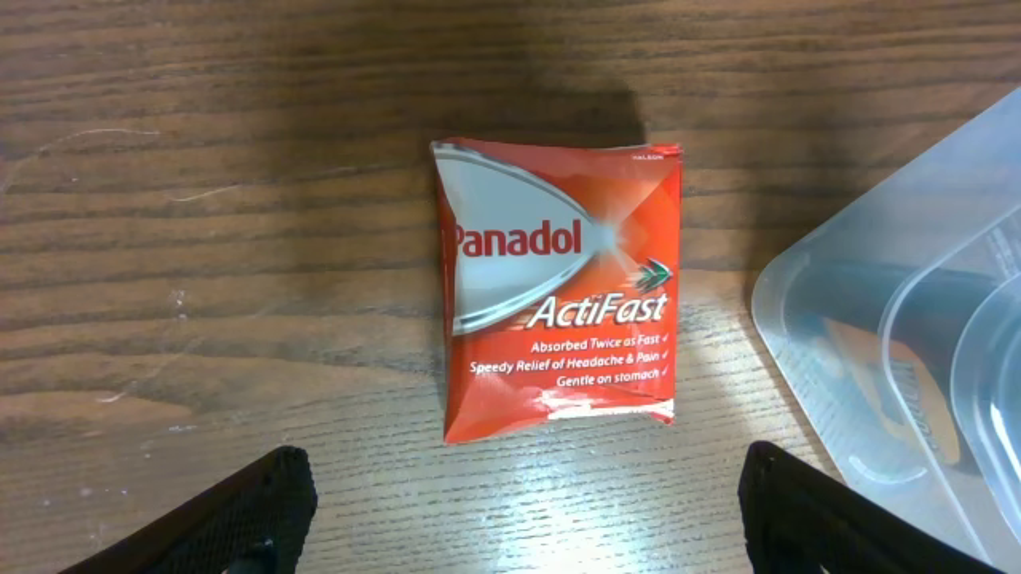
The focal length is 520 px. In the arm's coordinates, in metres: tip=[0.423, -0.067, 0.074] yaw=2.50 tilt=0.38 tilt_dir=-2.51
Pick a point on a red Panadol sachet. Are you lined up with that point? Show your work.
Red Panadol sachet: at (557, 287)
Spot straight below the gripper: (490, 396)
Offset right in the picture: about 0.018 m
Offset up in the picture: about 0.030 m
Picture right, in the arm's axes = (cos(yaw), sin(yaw)) = (cos(2.50), sin(2.50)) = (-0.801, 0.598)
Picture up, in the arm's axes = (-sin(yaw), cos(yaw)) = (-0.598, -0.801)
Move = offset right * picture right + offset up * picture up = 0.018 * (-0.801, 0.598) + 0.030 * (-0.598, -0.801) = (-0.032, -0.013) m
Target = tip + move = (0.423, -0.067) + (-0.032, -0.013) = (0.391, -0.080) m
Distance to move = sqrt((-0.032)^2 + (-0.013)^2) = 0.035 m
Lined up (within 0.02 m)? 0.035 >= 0.02, so no
